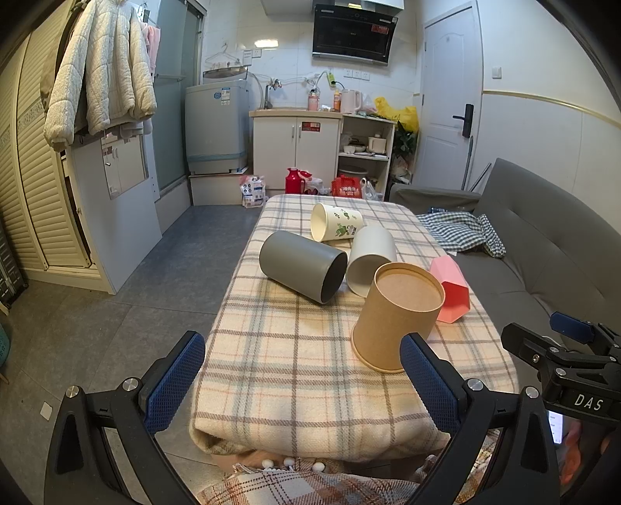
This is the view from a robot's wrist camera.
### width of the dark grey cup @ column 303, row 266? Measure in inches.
2.6in wide.

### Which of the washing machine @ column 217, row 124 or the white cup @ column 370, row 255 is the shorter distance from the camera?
Pretty sure it's the white cup.

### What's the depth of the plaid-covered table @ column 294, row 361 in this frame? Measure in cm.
It's roughly 23.3cm from the lens.

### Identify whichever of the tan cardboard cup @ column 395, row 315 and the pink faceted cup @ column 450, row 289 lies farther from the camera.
That would be the pink faceted cup.

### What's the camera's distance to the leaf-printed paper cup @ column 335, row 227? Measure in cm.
Estimated at 40.7cm.

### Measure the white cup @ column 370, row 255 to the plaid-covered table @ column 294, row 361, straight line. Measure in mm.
Somewhere around 154mm.

